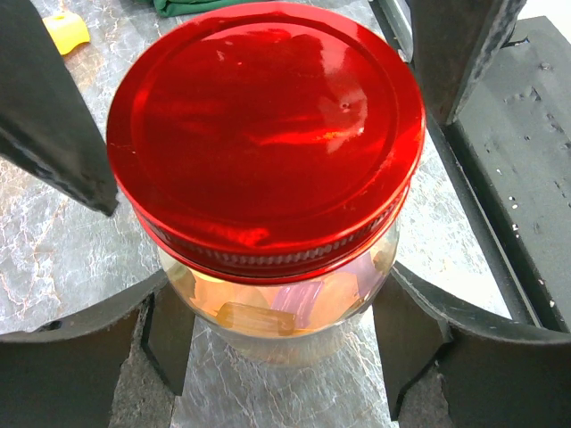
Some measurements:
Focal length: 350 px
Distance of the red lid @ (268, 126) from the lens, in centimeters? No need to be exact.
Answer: 7 centimeters
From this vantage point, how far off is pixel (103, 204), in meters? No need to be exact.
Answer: 0.08 meters
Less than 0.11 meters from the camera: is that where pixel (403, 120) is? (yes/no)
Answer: yes
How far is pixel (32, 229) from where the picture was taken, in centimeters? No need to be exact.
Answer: 21 centimeters
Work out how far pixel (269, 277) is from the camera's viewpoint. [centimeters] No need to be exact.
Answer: 6 centimeters
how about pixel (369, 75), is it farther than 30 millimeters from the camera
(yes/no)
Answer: yes
